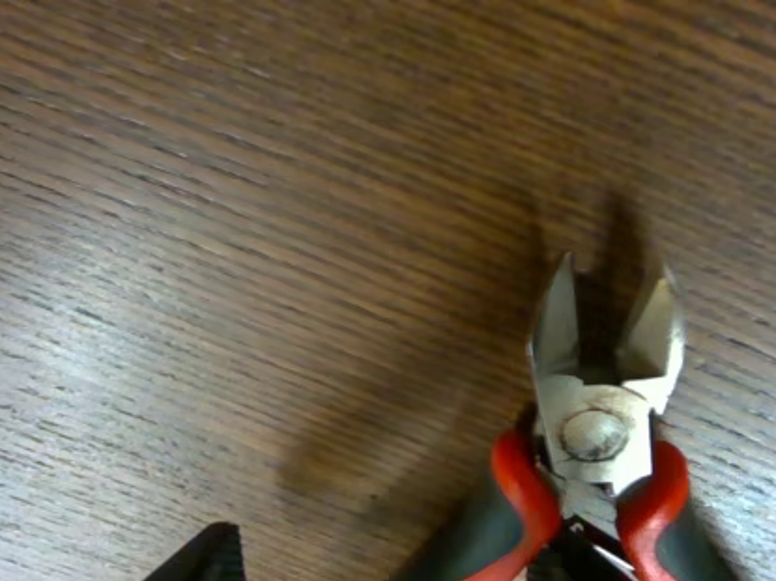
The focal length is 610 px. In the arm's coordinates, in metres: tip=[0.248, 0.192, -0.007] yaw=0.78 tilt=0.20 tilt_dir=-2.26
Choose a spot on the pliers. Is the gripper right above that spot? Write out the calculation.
Pliers: at (586, 479)
Spot straight below the gripper: (390, 528)
Gap right in the image ≈ 0.027 m
Gap up in the image ≈ 0.022 m
Image right, in the arm's axes = (cos(yaw), sin(yaw)) = (cos(0.78), sin(0.78)) = (0.711, 0.703)
Image up, in the arm's axes = (-sin(yaw), cos(yaw)) = (-0.703, 0.711)
Move = gap right × image right + gap up × image up = 0.027 × (0.711, 0.703) + 0.022 × (-0.703, 0.711) = (0.004, 0.035) m
Target = tip + move = (0.248, 0.192) + (0.004, 0.035) = (0.252, 0.227) m
Distance to move = √(0.004² + 0.035²) = 0.035 m
Lined up (within 0.02 m)? 0.035 ≥ 0.02, so no
